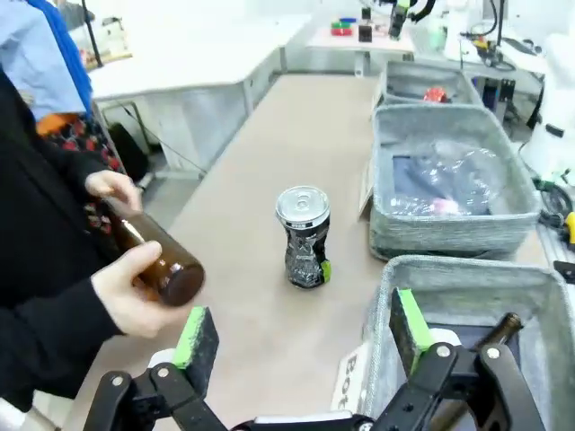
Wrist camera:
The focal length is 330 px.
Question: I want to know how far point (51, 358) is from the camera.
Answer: 25.5 centimetres

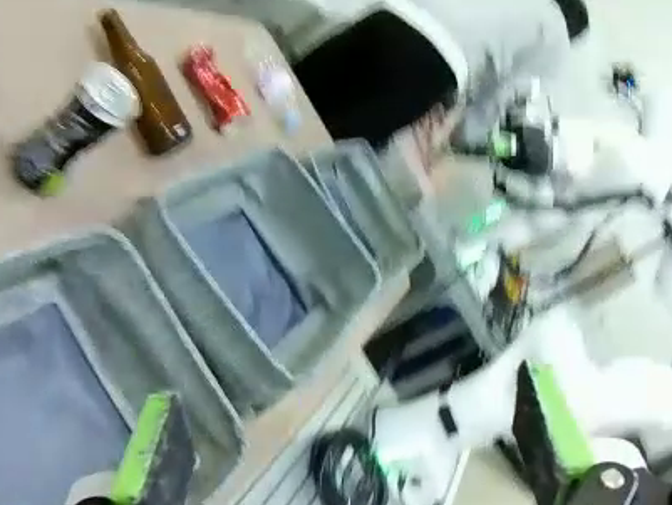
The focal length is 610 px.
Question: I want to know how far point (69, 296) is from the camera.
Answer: 47.6 centimetres

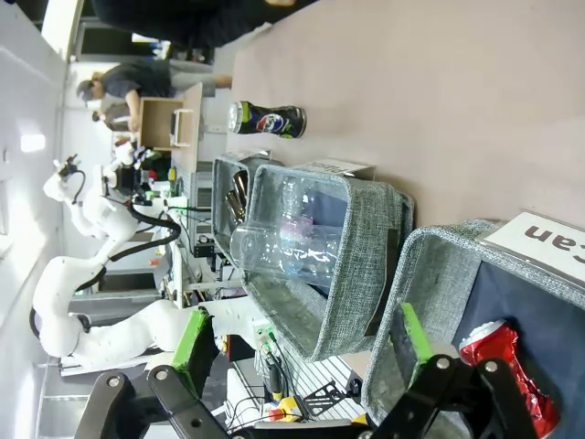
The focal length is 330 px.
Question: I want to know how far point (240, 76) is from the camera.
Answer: 89.5 centimetres

